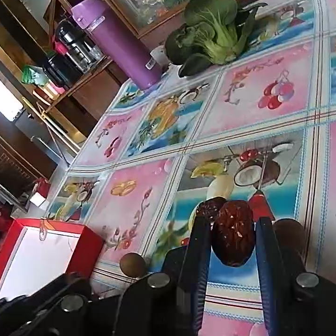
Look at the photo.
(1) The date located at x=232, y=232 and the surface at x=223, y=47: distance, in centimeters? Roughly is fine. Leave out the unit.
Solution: 32
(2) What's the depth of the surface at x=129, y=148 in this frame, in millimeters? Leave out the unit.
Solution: 422
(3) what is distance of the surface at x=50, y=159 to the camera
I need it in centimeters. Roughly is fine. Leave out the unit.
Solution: 383
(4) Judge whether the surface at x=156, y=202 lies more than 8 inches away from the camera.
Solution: Yes
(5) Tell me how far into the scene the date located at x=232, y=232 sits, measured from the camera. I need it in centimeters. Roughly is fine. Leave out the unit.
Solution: 12
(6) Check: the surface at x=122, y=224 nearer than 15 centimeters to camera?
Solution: No
